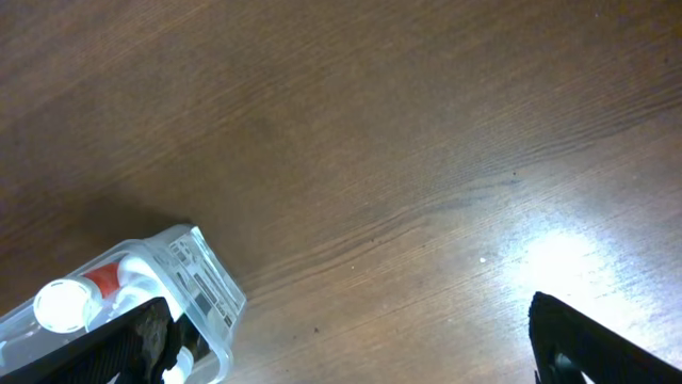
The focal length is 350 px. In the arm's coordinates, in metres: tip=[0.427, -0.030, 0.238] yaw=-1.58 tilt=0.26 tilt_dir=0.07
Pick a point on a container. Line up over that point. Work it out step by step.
Container: at (176, 254)
Going straight down, the gripper lands at: (344, 183)
Error right in the picture ≈ -0.138 m
Error up in the picture ≈ -0.050 m
Picture right, in the arm's axes = (cos(yaw), sin(yaw)) = (cos(-1.58), sin(-1.58)) = (-0.009, -1.000)
Picture up, in the arm's axes = (-sin(yaw), cos(yaw)) = (1.000, -0.009)
Move = error right × picture right + error up × picture up = -0.138 × (-0.009, -1.000) + (-0.050) × (1.000, -0.009) = (-0.049, 0.138) m
Goal = tip + move = (0.427, -0.030) + (-0.049, 0.138) = (0.378, 0.108) m
Length of the move = √((-0.049)² + 0.138²) = 0.146 m
Lined up before the move (within 0.02 m)? 0.146 ≥ 0.02, so no
